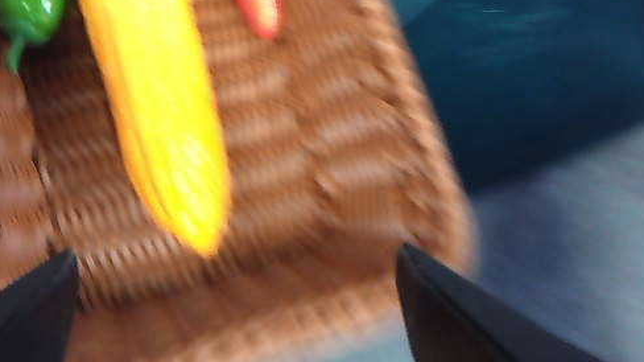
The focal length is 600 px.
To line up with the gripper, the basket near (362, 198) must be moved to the left in this image.
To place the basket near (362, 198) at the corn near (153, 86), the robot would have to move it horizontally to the left in the image.
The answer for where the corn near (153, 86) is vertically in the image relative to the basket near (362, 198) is up.
